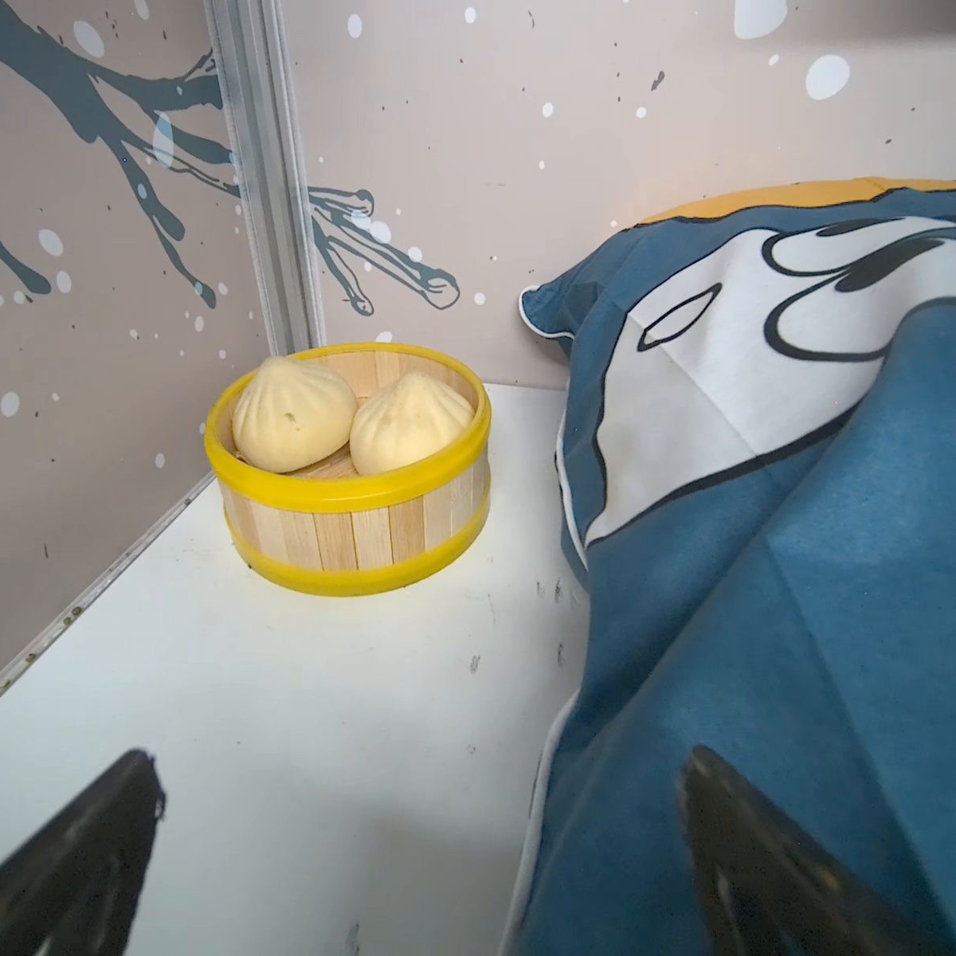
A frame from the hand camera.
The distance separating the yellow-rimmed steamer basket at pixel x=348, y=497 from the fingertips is 0.162 meters.
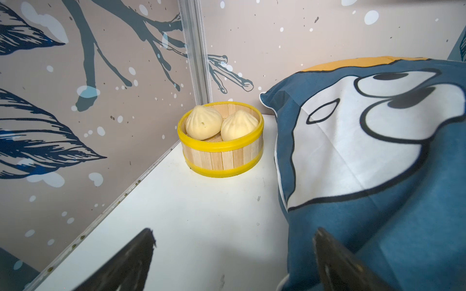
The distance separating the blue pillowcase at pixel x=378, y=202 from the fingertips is 0.092 meters.
